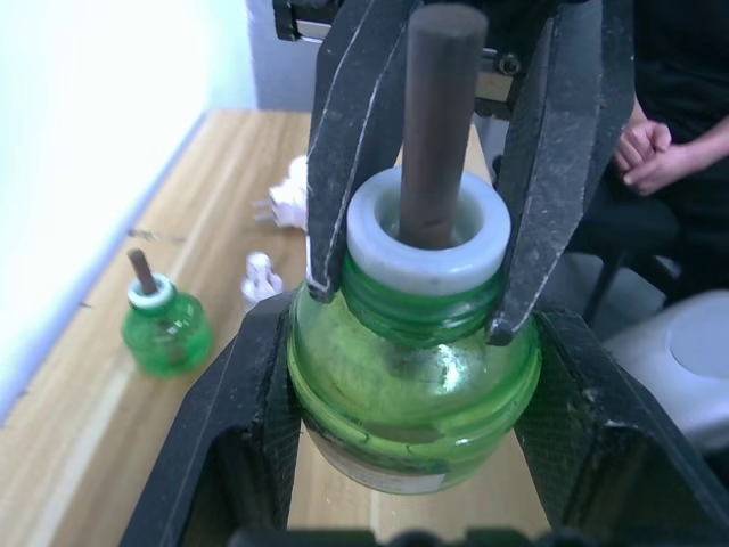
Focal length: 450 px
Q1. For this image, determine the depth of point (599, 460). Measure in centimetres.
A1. 6.0cm

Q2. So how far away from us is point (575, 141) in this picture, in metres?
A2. 0.066m

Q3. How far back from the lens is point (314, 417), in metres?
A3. 0.067m

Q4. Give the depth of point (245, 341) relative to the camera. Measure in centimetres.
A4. 7.0cm

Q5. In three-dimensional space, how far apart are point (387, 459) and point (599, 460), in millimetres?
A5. 29mm

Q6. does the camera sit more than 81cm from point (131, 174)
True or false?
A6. false

